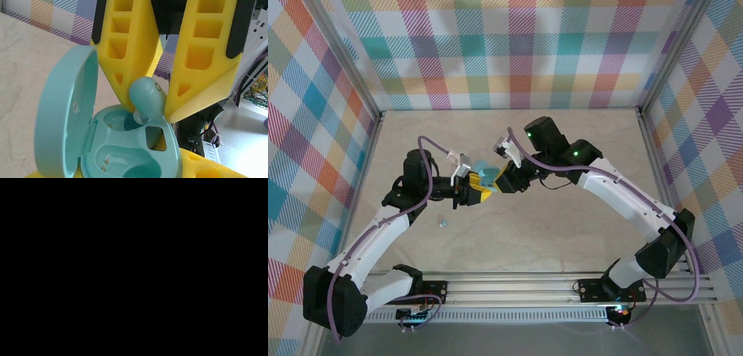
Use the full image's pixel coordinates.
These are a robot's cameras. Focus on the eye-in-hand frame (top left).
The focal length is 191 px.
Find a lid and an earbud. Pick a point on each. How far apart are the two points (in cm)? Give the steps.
Lid: pixel (66, 119), depth ≈ 5.4 cm
Earbud: pixel (147, 101), depth ≈ 8.3 cm
Gap in the image plane ≈ 2.6 cm
Depth gap = 8.3 − 5.4 = 2.9 cm
Distance = √(gap in the image plane² + depth gap²) = √(2.6² + 2.9²) = 3.9 cm
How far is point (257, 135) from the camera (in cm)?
66.0
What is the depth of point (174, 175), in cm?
6.8
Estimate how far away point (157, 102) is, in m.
0.084
